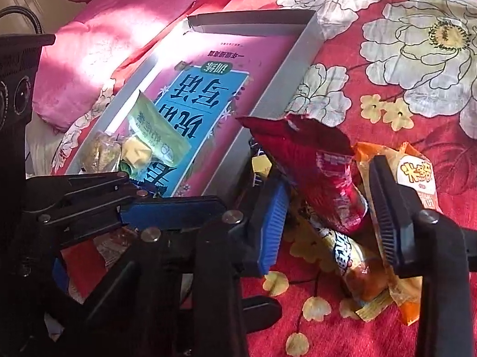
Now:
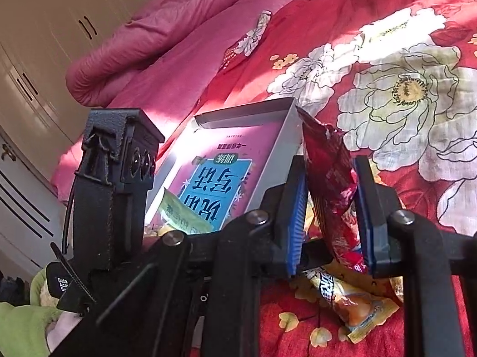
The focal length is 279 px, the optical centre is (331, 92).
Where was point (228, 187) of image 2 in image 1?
[215, 101]
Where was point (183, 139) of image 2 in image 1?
[169, 40]
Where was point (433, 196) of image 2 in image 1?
[475, 156]
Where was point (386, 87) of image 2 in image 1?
[422, 25]
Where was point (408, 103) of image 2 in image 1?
[447, 48]
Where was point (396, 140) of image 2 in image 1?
[433, 84]
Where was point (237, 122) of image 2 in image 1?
[236, 29]
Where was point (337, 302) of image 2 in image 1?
[353, 270]
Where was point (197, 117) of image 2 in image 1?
[191, 18]
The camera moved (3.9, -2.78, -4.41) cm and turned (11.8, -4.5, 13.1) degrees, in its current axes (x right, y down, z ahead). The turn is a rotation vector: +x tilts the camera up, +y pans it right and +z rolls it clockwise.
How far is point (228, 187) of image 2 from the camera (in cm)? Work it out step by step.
Match in image 1: (215, 101)
Lens distortion: too large to triangulate
Depth ≈ 30.8 cm
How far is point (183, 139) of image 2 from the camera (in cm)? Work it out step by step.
Match in image 1: (169, 40)
Lens distortion: too large to triangulate
Depth ≈ 41.1 cm
